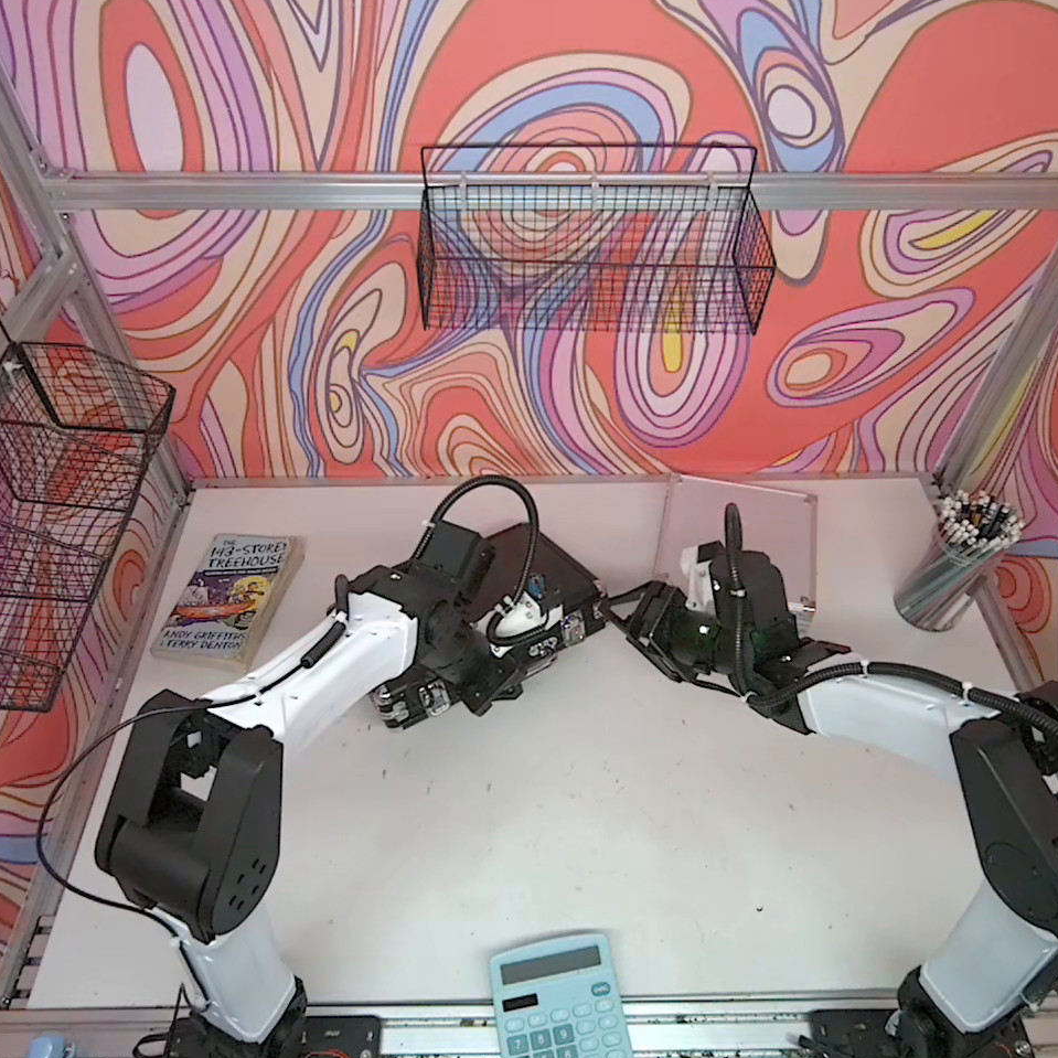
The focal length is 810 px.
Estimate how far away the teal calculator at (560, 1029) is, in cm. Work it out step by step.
Opposite edges: (496, 1041), (625, 1017)
Actual size ~ 12.1 cm
Size in pixels = sqrt((625 - 496)**2 + (1041 - 1017)**2) = 131 px
Depth = focal length * actual size / size in pixels = 810 * 12.1 / 131 = 74.8 cm
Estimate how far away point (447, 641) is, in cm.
68.0
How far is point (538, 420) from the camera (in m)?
1.189
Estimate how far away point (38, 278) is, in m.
0.903
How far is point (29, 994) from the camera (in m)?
0.787
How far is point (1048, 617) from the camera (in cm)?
104.3
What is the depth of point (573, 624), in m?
0.943
